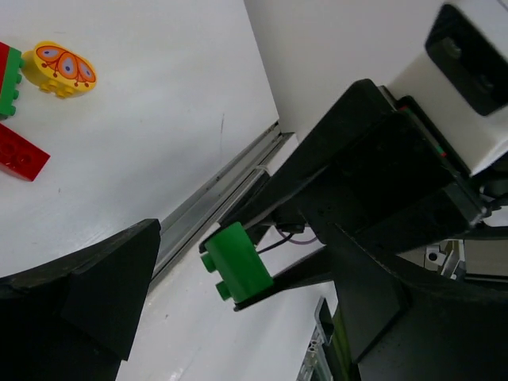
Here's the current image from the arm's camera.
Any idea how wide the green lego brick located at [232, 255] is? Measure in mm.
20 millimeters

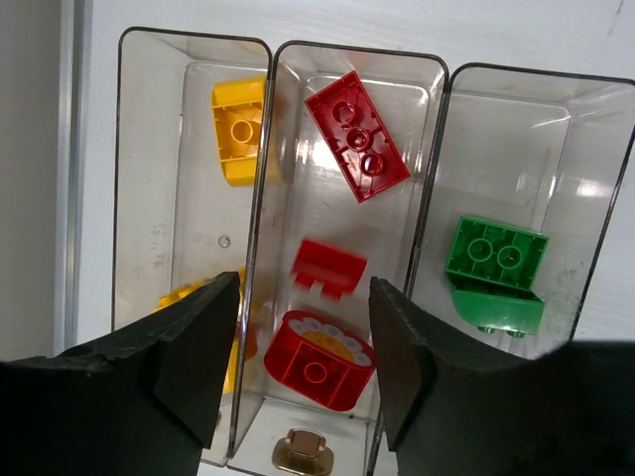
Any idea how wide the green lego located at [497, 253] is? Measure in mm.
45 millimeters

